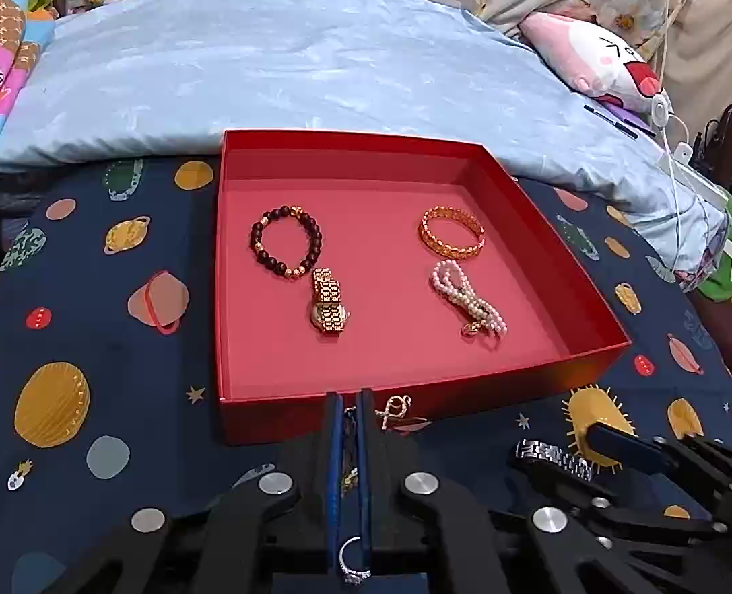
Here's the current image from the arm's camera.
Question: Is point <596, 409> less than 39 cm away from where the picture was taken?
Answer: Yes.

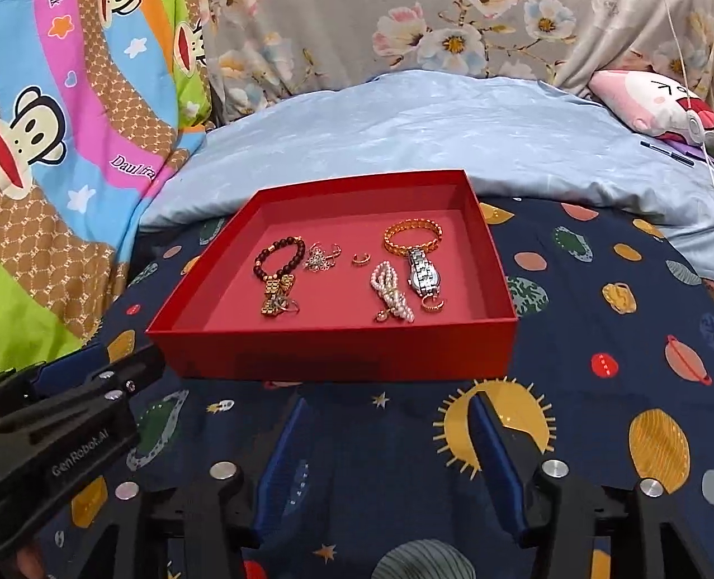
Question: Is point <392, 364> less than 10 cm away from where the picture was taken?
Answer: No.

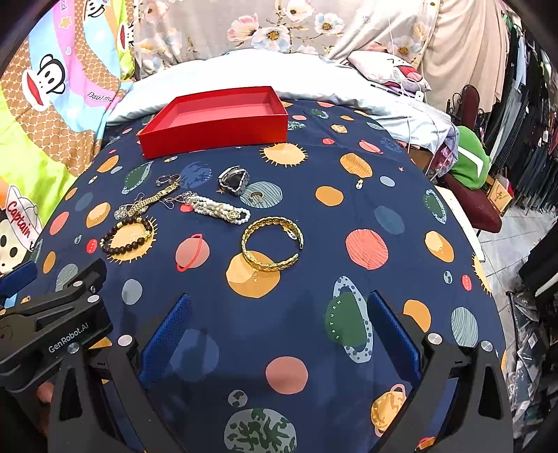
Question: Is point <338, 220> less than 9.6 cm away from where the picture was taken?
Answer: No.

